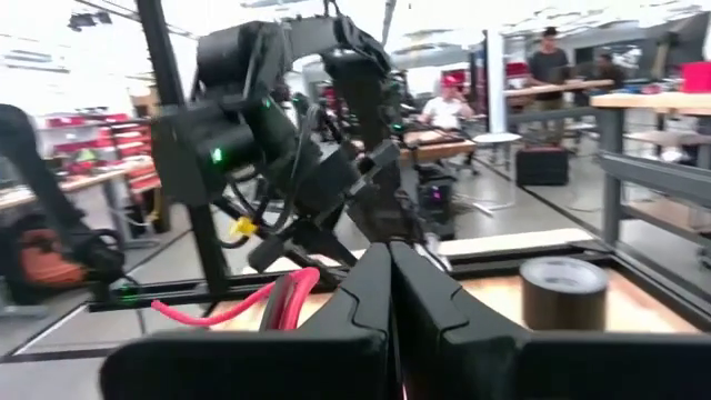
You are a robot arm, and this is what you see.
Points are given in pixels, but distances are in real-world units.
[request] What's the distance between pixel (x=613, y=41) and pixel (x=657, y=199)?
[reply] 3.70 meters
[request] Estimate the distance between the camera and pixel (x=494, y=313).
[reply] 0.06 meters
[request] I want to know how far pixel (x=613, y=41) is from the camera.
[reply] 4.40 meters
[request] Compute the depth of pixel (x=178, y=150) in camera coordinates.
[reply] 0.27 meters
